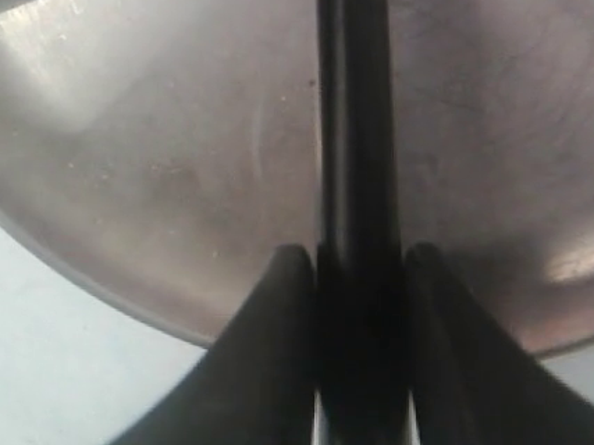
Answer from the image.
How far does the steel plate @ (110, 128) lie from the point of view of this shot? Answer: Roughly 17.3 centimetres.
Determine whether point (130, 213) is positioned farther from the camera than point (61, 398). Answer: No.
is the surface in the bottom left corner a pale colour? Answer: yes, it's pale
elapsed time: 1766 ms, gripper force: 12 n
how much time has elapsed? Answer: 1766 ms have elapsed.
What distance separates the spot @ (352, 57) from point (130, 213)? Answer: Roughly 7.7 centimetres.
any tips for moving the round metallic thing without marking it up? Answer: lift it gently by the rim rather than dragging it, since the shiny surface could scratch.
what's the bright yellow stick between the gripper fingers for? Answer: the long thing between the fingers is black, not bright yellow, and it's not clear what it's for.
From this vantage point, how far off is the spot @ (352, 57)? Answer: Roughly 12.9 centimetres.
